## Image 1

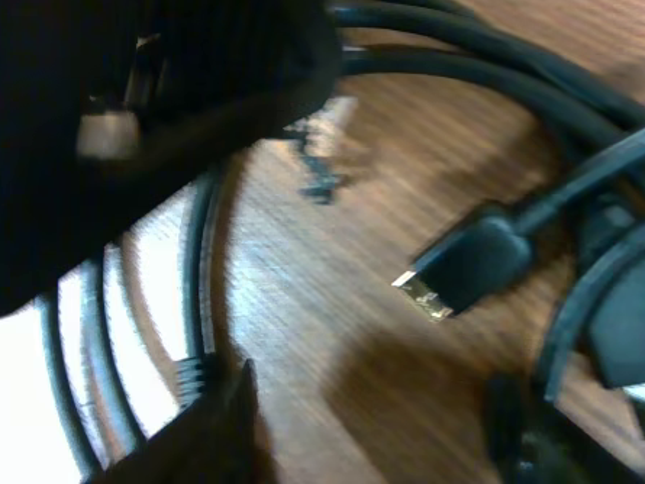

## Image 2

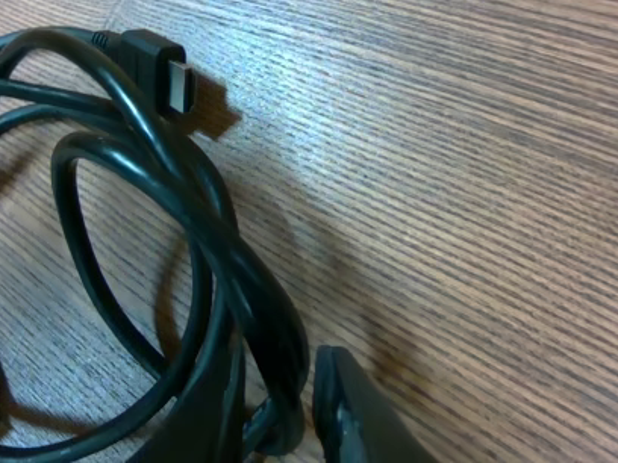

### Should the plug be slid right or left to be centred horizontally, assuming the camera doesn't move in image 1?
left

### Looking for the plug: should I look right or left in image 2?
left

